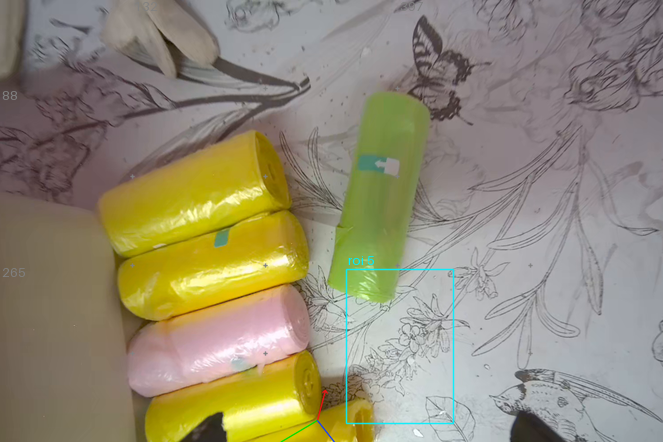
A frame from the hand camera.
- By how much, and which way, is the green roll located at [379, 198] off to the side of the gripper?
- 0.5 cm right
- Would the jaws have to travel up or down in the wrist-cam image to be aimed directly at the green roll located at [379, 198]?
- up
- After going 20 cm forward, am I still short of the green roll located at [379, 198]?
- no
